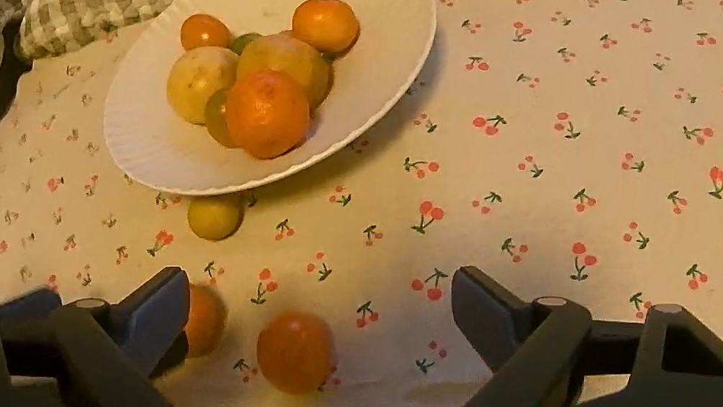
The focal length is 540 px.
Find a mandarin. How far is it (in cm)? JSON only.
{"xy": [296, 352], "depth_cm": 20.5}
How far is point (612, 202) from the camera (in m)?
0.227
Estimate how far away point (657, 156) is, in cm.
23.1
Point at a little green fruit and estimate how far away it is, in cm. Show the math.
Location: (216, 215)
Endpoints: (187, 221), (243, 216)
Span in the image = √((243 − 187)² + (221 − 216)²) = 56 px
True span ≈ 3.0 cm
Distance from the camera = focal length × true span / span in the image = 540 × 3.0 / 56 = 28.9 cm
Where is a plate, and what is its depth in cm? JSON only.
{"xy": [151, 153], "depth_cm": 29.5}
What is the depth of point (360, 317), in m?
0.231
